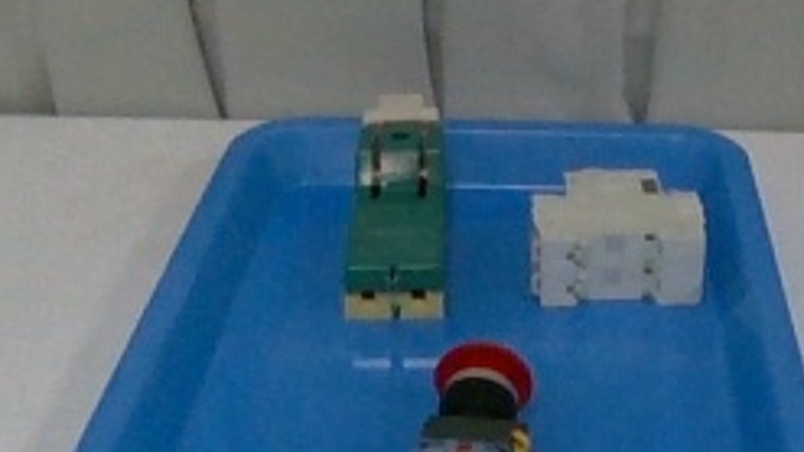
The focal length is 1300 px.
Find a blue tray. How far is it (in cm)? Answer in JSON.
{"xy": [258, 411], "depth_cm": 52.9}
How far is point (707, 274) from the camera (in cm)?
61.5
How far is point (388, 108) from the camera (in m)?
0.669
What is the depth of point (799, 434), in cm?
47.4
